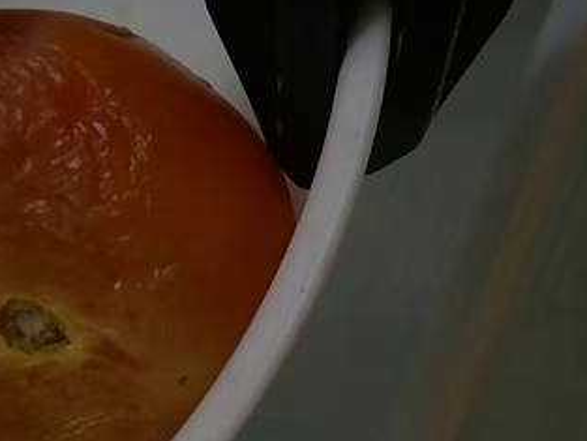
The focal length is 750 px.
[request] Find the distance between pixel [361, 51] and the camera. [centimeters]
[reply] 7.3 cm
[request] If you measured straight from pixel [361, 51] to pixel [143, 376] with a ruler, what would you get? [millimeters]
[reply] 46 mm
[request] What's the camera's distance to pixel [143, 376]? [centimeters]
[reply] 8.9 cm
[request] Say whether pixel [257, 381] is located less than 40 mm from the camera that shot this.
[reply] nope
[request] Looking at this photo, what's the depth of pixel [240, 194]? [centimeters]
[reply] 9.2 cm
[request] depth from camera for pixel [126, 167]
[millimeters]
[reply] 86 mm
